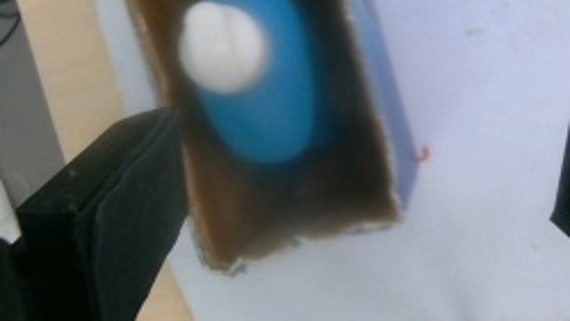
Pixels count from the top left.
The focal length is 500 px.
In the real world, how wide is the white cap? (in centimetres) 3.2
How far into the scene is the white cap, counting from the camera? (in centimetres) 18.1
